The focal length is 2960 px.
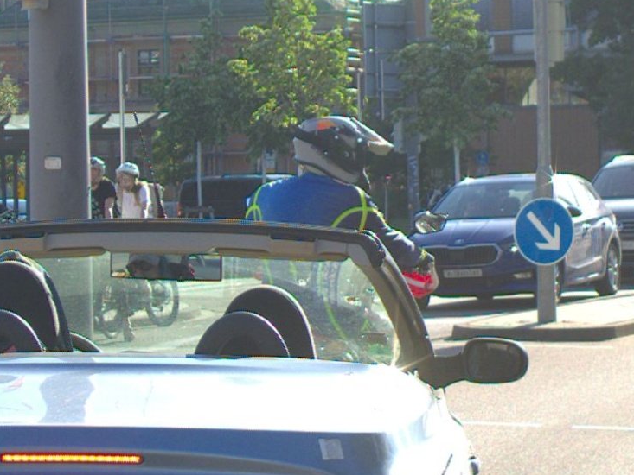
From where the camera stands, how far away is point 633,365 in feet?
76.2

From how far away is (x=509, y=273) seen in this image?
31.8m

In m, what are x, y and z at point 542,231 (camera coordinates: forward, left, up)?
(26.65, -2.01, 0.05)

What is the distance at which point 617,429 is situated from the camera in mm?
17754

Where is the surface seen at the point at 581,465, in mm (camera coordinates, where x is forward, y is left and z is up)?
(15680, -1389, -1191)

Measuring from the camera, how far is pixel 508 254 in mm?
32177

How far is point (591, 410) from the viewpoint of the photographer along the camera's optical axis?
19.1m

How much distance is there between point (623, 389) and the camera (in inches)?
812

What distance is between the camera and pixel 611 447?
1670cm

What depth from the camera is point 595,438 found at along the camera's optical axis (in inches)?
680

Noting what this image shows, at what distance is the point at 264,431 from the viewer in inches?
240
